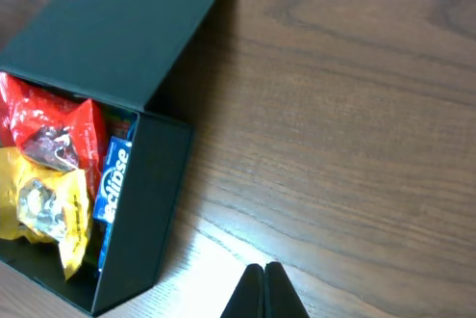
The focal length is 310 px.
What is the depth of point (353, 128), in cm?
26.8
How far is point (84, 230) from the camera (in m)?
0.30
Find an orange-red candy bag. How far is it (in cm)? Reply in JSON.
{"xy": [54, 126], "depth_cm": 30.5}
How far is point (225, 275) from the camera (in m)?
0.31
